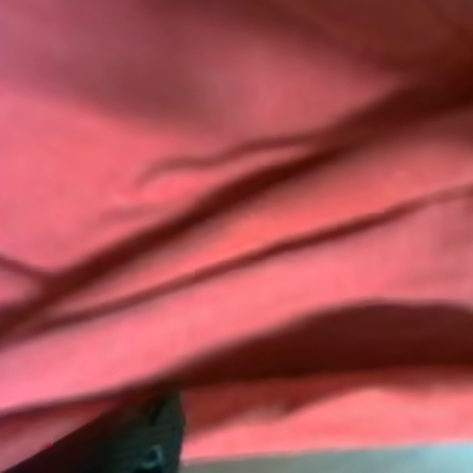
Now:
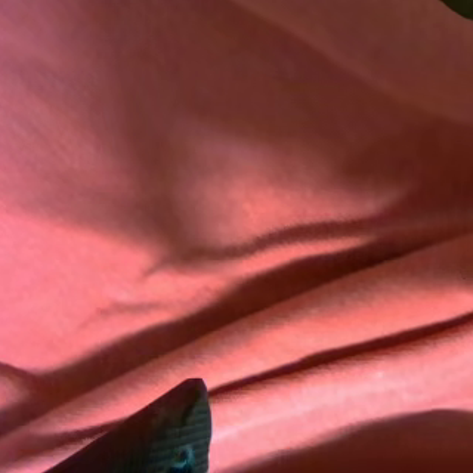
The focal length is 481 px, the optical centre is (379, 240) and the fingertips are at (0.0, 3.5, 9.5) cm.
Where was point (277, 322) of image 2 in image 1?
[245, 213]
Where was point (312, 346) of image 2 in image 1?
[272, 234]
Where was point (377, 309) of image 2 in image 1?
[324, 202]
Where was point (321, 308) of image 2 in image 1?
[280, 200]
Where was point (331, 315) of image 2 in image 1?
[288, 207]
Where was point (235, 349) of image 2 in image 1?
[211, 237]
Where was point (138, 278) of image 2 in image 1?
[133, 184]
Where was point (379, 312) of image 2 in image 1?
[326, 204]
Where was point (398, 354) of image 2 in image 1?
[343, 243]
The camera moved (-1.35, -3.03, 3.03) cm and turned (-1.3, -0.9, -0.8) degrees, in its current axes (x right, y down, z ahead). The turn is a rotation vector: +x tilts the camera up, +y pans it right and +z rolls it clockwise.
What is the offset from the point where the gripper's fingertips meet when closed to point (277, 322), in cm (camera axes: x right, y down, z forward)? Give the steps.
Same point in image 1: (245, 213)
Lens distortion: small
With the camera's turn undone = (245, 213) rotated by (1.3, 0.9, 0.8) degrees = (253, 200)
Parallax in y = 200 − 322 = -122 px
Pixels from centre = 200 − 240 = -40 px
Depth = (focal length × move down − pixels from centre × move ahead) ÷ parallax = (481 × (-3.03) − (-40) × 3.03) ÷ (-122) = (-1457.43 − (-121.2)) ÷ (-122) = -1336.23 ÷ (-122) = 11.0 cm
Right of the camera = (x − centre x) × depth ÷ focal length = (277 − 379) × 11.0 ÷ 481 = -2.3 cm
Down from the camera = (y − centre y) × depth ÷ focal length = (322 − 240) × 11.0 ÷ 481 = 1.9 cm
From the fingertips = (right, down, depth) − fingertips = (-2.3, 1.9, 11.0) − (0.0, 3.5, 9.5) = (-2.3, -1.6, 1.5) cm
If I closed now, would that point be between the fingertips? no
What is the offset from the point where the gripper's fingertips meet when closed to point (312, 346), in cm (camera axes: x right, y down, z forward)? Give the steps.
Same point in image 1: (272, 234)
Lens distortion: small
With the camera's turn undone = (272, 234) rotated by (1.3, 0.9, 0.8) degrees = (280, 222)
Parallax in y = 222 − 346 = -124 px
Pixels from centre = 222 − 240 = -18 px
Depth = (focal length × move down − pixels from centre × move ahead) ÷ parallax = (481 × (-3.03) − (-18) × 3.03) ÷ (-124) = (-1457.43 − (-54.54)) ÷ (-124) = -1402.89 ÷ (-124) = 11.3 cm
Right of the camera = (x − centre x) × depth ÷ focal length = (312 − 379) × 11.3 ÷ 481 = -1.6 cm
Down from the camera = (y − centre y) × depth ÷ focal length = (346 − 240) × 11.3 ÷ 481 = 2.5 cm
From the fingertips = (right, down, depth) − fingertips = (-1.6, 2.5, 11.3) − (0.0, 3.5, 9.5) = (-1.6, -1.0, 1.8) cm
If I closed now, would that point be between the fingertips? no
